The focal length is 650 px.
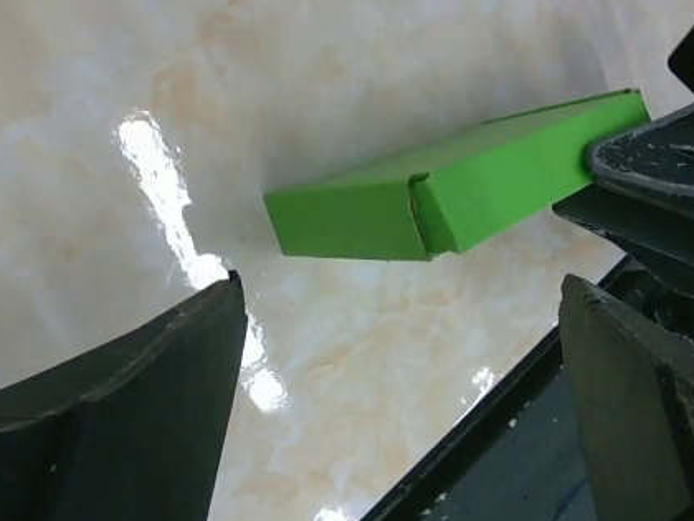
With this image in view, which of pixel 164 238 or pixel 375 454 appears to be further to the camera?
pixel 375 454

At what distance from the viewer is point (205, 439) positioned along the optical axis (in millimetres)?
125

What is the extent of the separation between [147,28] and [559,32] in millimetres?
229

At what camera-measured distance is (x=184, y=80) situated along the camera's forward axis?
0.220m

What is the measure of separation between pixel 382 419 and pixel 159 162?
0.137m

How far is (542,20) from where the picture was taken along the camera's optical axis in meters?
0.333

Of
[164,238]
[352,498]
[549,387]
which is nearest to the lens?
[164,238]

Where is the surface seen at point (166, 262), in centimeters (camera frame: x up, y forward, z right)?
(0.0, 21.9, -6.0)

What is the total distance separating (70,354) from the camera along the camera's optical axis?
7.99 inches

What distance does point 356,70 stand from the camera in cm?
26.2

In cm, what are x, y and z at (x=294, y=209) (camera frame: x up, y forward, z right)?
(1.8, 22.6, -1.8)

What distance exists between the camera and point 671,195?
21.1cm

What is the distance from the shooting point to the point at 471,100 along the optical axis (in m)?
0.301

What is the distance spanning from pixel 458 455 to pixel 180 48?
8.29 inches

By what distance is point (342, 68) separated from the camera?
0.847 feet

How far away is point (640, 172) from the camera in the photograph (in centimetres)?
21.0

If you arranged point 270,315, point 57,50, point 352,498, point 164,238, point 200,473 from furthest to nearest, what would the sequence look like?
point 352,498, point 270,315, point 164,238, point 57,50, point 200,473

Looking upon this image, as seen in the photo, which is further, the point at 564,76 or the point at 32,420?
the point at 564,76

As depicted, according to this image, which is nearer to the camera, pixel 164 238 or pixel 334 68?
pixel 164 238

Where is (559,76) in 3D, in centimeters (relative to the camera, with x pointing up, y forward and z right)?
(10.1, 34.1, 11.7)

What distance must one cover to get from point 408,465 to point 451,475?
2.7 cm

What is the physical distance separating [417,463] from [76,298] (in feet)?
0.526

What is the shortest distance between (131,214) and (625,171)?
0.164m
